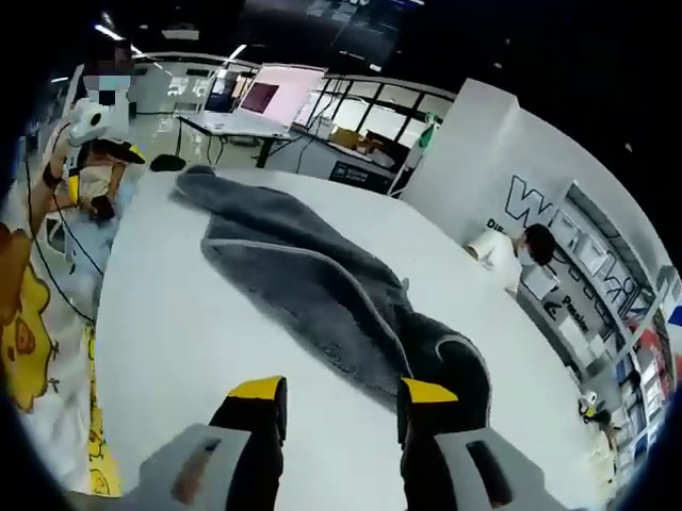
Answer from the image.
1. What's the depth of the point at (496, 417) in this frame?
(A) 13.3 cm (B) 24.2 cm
B
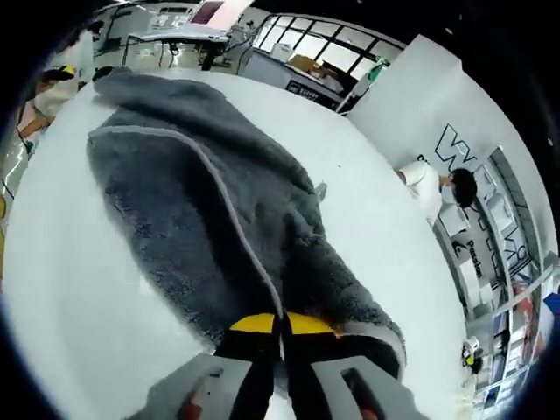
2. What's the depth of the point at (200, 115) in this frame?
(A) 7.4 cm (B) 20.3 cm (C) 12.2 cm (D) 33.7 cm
B
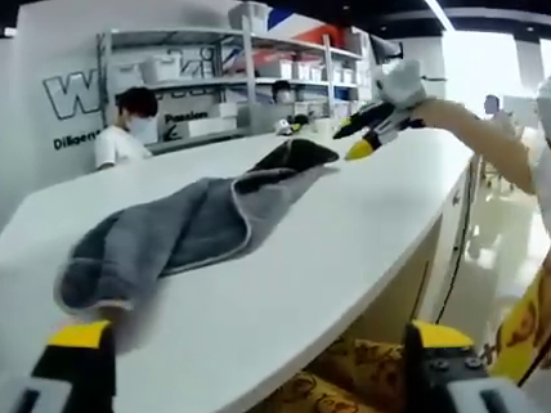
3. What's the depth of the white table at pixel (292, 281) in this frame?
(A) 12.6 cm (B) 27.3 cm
B
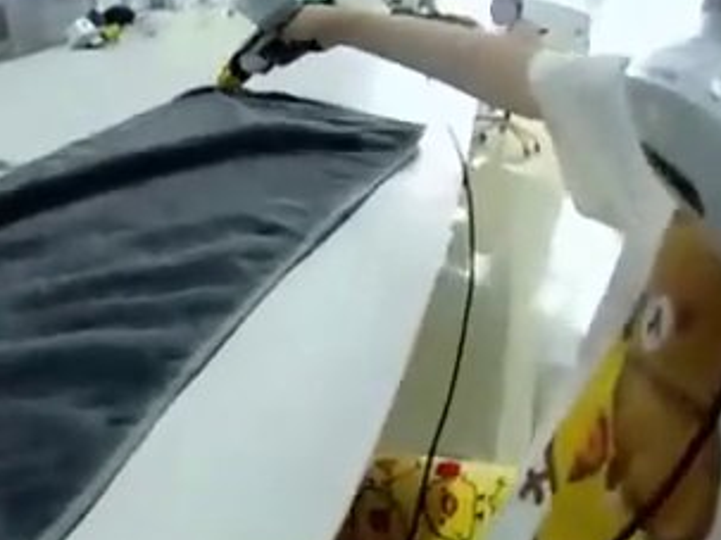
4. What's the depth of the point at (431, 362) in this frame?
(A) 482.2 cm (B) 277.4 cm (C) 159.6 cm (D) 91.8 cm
C
